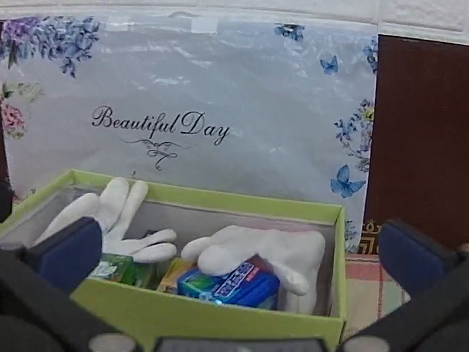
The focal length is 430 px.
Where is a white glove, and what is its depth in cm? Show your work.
Pixel: (307, 246)
Edge pixels: (182, 251), (318, 274)
Apparent span = √((318 − 182)² + (274 − 251)²) = 138 px
Real span ≈ 10.9 cm
Distance from the camera = focal length × real span / apparent span = 430 × 10.9 / 138 = 34.0 cm
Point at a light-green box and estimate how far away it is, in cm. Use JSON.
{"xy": [148, 314], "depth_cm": 25.3}
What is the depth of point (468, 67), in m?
0.407
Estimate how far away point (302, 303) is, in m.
0.269
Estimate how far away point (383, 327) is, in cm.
6.1
